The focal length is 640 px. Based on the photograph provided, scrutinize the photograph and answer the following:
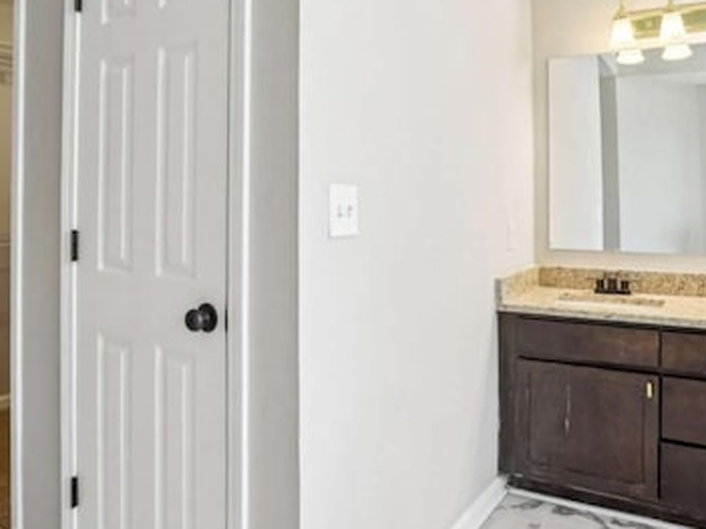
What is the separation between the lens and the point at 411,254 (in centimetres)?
201

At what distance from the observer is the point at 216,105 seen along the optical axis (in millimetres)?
1601

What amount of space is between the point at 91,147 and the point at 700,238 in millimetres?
2537

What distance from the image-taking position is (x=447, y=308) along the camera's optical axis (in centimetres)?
228

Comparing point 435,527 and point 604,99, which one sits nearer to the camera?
point 435,527

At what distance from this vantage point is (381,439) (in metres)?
1.87

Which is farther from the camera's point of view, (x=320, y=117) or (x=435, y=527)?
(x=435, y=527)

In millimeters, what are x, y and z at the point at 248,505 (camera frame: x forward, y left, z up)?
(1611, 257, -584)

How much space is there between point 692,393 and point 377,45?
1731 mm

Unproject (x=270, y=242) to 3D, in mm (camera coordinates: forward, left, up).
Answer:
(1527, 199, 56)

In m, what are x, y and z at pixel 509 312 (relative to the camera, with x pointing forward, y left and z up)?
(2.74, -0.65, -0.20)

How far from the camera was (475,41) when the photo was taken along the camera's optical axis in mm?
2453

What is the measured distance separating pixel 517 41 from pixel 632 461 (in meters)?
1.85

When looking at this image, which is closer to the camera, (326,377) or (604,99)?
(326,377)

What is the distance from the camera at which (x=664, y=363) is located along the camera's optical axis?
247 cm

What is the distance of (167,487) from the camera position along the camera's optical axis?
69.7 inches

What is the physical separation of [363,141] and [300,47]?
1.13 ft

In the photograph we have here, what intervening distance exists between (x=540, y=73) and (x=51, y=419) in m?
2.62

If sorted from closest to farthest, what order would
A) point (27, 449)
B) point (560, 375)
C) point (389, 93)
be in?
point (389, 93) → point (27, 449) → point (560, 375)

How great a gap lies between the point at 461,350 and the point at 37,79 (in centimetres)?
177

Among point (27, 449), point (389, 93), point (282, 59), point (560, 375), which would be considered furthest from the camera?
point (560, 375)

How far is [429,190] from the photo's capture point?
2106 millimetres

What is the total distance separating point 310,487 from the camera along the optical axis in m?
1.56
